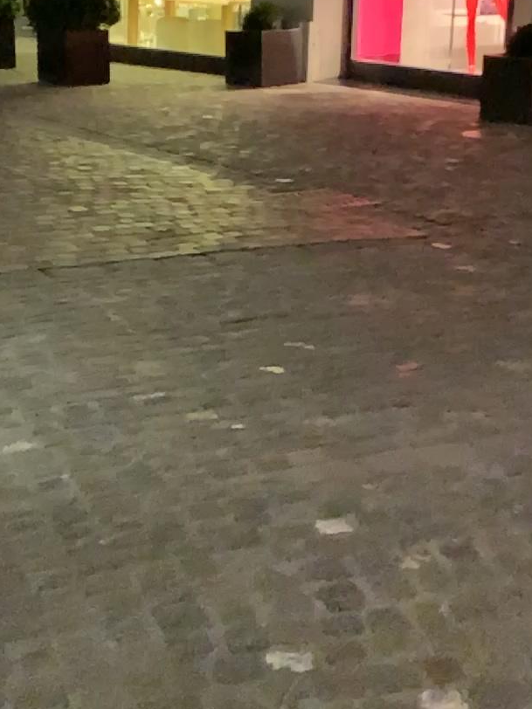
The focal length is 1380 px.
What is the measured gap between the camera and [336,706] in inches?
96.0

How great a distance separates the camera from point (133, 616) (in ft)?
8.99

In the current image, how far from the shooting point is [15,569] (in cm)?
290

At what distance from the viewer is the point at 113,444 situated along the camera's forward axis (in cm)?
359

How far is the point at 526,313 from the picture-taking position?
4.91m

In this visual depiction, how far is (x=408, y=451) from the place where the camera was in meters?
3.59
